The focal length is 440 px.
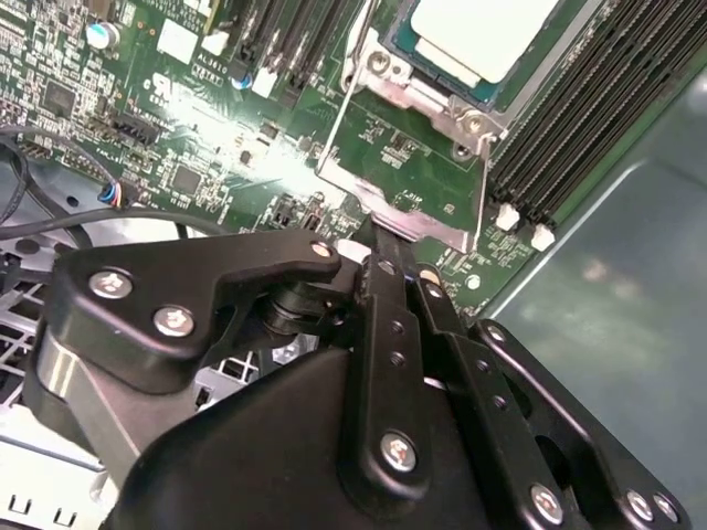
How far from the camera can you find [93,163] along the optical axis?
19.8 centimetres

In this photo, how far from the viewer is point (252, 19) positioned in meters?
0.163

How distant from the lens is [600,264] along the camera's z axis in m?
0.202

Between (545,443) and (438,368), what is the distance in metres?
0.031

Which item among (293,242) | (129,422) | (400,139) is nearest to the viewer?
(129,422)

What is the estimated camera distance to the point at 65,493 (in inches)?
7.35

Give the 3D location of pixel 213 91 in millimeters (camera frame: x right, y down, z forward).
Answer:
(-58, -72, 181)

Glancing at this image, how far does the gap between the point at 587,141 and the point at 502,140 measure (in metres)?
0.037

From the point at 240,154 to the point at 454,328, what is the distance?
13.0 centimetres

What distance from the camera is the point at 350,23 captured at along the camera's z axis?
16.8cm

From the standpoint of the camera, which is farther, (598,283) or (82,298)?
(598,283)

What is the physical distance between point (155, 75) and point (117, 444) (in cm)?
16.3

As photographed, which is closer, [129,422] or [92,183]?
[129,422]

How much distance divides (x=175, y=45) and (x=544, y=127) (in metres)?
0.156

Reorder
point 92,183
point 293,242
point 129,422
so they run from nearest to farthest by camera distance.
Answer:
1. point 129,422
2. point 293,242
3. point 92,183

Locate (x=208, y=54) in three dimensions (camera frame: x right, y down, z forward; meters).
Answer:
(-0.058, -0.084, 0.174)

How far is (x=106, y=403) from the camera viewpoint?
0.063 metres

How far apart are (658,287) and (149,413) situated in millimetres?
229

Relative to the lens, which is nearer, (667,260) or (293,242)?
(293,242)

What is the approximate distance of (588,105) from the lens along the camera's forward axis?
18.0cm

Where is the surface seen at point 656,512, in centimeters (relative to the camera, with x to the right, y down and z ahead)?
(5.7, 4.7, 8.1)

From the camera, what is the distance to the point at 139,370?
65 mm

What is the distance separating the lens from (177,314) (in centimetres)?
7.1
